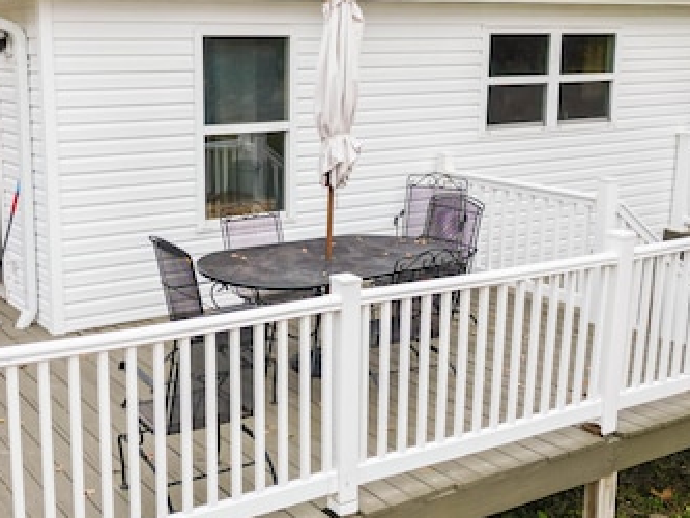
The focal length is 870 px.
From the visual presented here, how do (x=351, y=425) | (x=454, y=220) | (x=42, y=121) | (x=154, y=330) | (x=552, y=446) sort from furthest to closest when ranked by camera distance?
(x=454, y=220), (x=42, y=121), (x=552, y=446), (x=351, y=425), (x=154, y=330)

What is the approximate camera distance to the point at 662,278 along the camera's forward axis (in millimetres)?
5041

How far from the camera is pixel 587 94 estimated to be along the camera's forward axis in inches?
371

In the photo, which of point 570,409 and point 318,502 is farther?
point 570,409

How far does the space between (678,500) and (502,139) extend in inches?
150

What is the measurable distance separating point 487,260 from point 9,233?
3990 mm

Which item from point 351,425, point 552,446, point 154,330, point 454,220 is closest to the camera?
point 154,330

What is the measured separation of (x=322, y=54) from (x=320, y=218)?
7.10 feet

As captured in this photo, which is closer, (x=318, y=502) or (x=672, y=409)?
(x=318, y=502)

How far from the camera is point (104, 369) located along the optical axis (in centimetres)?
310

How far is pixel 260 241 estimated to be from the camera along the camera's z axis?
23.2ft

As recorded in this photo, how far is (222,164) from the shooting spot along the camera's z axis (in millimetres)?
6973

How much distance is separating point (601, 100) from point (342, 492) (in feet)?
22.3

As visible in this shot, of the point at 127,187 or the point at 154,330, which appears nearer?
the point at 154,330

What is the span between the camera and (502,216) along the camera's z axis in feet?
25.0

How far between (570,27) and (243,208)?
4088 millimetres

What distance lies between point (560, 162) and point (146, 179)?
4.69 metres

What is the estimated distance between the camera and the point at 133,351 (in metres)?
3.39

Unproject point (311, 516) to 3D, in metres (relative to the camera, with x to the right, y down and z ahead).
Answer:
(-0.16, 1.16, 3.96)

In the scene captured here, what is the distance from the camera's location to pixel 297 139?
7.27 meters

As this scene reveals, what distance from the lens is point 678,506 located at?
637 centimetres

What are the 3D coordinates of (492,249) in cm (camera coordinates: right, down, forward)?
(132, -9, 813)

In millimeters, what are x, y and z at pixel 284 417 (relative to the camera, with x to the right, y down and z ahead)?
(-246, 637, 3518)
